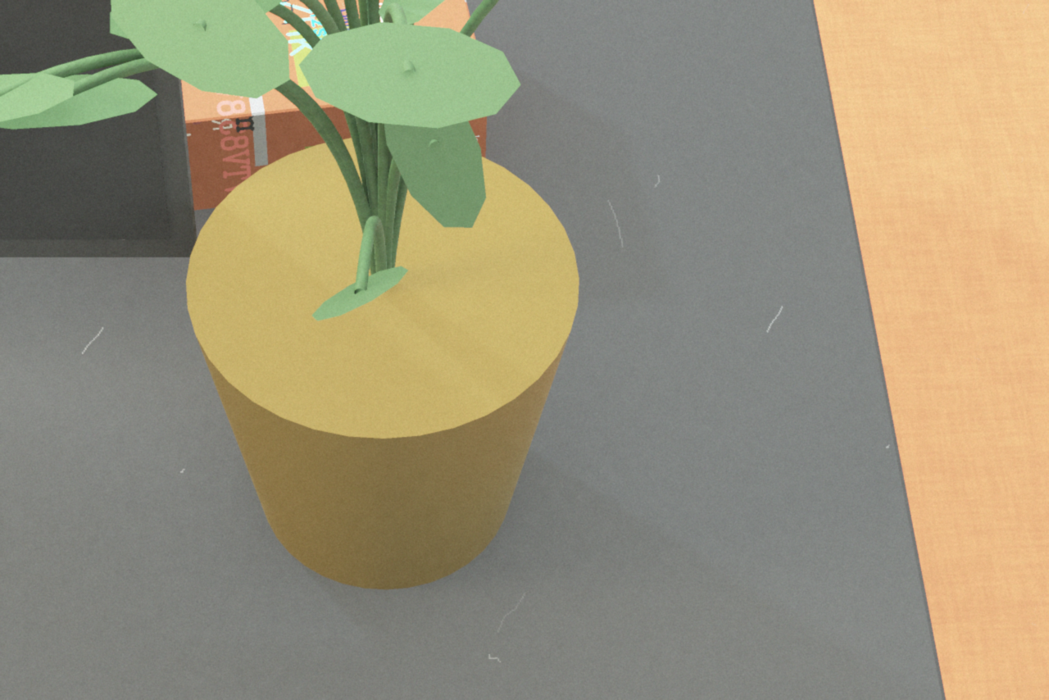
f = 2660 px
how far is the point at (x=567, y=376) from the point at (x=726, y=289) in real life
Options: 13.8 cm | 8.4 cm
8.4 cm
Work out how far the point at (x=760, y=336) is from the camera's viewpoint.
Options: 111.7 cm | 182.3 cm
111.7 cm
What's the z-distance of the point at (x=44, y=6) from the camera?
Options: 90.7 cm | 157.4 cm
90.7 cm
